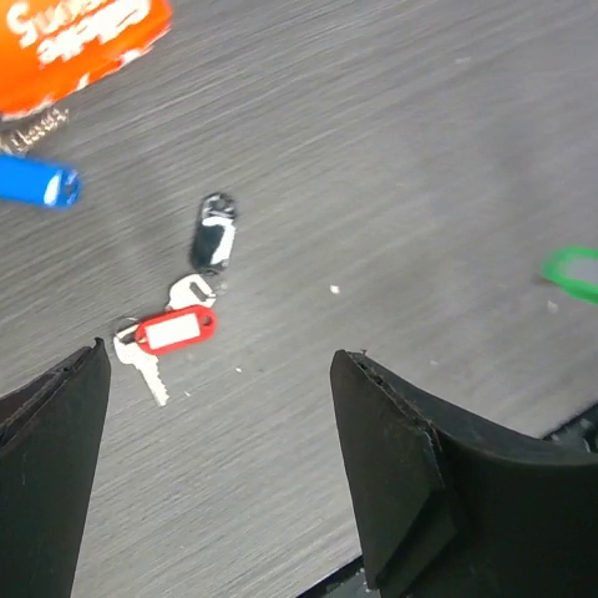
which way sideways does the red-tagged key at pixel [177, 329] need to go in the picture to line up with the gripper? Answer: right
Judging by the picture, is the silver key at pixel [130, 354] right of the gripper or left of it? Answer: left
